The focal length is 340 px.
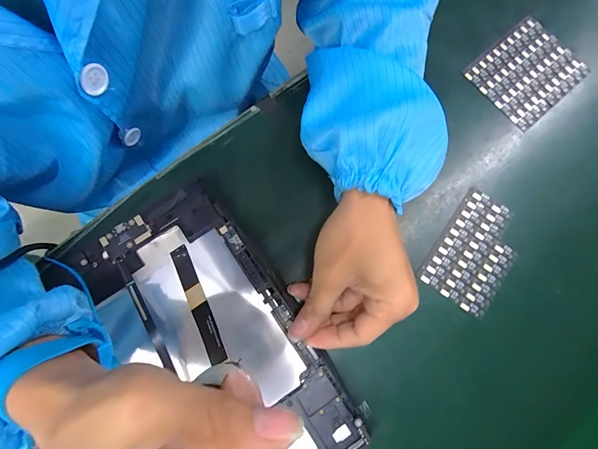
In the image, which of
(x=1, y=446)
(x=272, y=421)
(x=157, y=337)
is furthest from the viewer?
(x=157, y=337)

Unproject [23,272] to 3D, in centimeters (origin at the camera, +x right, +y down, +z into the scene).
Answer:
(-19.3, 3.4, 23.5)

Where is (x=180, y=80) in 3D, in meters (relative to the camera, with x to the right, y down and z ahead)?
(-0.099, -0.121, 0.283)

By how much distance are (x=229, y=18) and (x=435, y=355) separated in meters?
0.322

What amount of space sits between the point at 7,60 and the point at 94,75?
4.4 centimetres

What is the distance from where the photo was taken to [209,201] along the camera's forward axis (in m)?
0.278

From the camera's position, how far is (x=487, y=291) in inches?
11.39

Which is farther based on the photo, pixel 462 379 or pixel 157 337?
pixel 462 379

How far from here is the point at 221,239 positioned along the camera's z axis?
273mm

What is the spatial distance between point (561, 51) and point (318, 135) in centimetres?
28.1

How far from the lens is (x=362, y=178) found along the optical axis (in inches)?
8.61

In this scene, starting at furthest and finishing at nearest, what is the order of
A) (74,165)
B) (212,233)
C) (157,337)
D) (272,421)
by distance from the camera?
(74,165) → (212,233) → (157,337) → (272,421)

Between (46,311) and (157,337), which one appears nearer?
(46,311)

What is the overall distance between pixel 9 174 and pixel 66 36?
15.0cm

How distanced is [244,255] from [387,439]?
0.683 ft

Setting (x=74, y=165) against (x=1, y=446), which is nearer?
(x=1, y=446)

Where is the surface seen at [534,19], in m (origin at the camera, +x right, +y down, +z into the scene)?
(0.235, -0.205, 0.336)

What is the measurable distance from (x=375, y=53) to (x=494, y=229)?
18.4 cm

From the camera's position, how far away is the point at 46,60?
19.6 centimetres

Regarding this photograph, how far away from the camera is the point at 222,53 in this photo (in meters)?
0.266

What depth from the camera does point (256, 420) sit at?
4.61 inches

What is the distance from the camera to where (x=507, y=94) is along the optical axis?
32.5cm

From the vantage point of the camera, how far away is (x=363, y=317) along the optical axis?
225 millimetres
